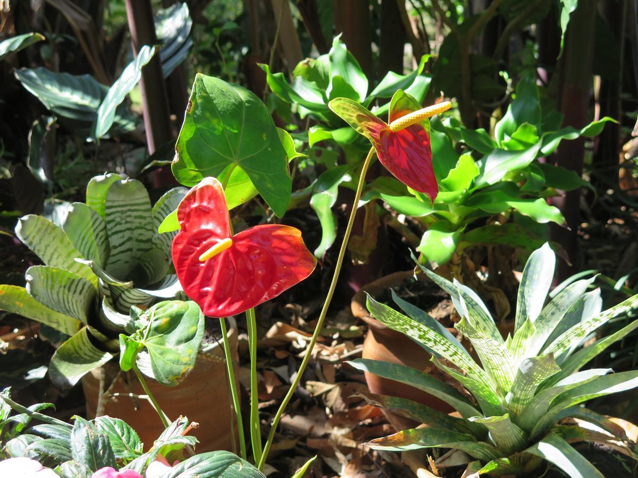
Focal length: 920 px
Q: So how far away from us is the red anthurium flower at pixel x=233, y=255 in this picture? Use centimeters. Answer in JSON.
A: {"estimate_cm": 95.3}
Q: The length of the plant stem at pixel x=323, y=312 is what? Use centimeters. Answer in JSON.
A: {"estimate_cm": 39.1}
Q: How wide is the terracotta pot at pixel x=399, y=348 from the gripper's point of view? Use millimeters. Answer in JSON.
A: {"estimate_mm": 227}
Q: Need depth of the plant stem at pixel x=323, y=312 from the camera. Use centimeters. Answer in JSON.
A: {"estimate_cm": 104.4}
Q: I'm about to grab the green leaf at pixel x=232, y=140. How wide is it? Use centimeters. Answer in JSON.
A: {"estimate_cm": 12.7}
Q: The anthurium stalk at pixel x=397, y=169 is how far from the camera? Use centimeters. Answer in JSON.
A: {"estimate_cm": 94.7}
